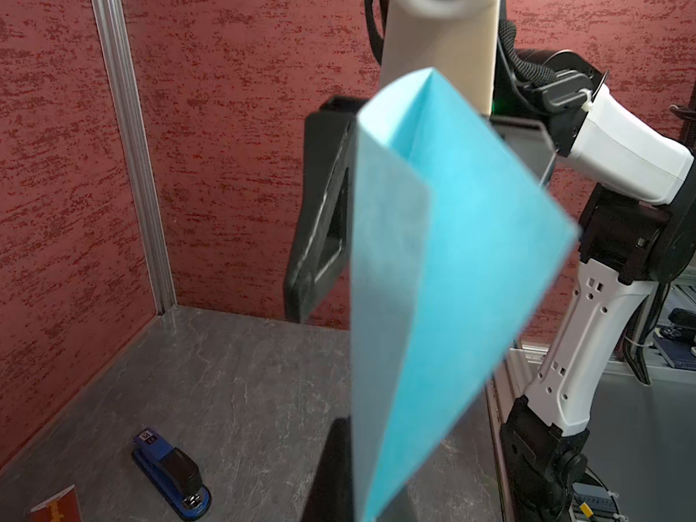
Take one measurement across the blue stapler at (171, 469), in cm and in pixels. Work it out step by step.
Real span ≈ 14.9 cm
Edge pixels: (141, 431), (205, 512)
Span in pixels = √((205 - 141)² + (512 - 431)²) = 103 px
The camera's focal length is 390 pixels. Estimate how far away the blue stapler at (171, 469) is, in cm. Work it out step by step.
Depth = focal length · real span / span in pixels = 390 · 14.9 / 103 = 56.4 cm
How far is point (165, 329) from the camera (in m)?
0.849
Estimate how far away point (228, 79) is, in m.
0.742
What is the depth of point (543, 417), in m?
0.468
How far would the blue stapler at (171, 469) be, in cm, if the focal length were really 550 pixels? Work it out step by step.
Depth = focal length · real span / span in pixels = 550 · 14.9 / 103 = 79.6 cm
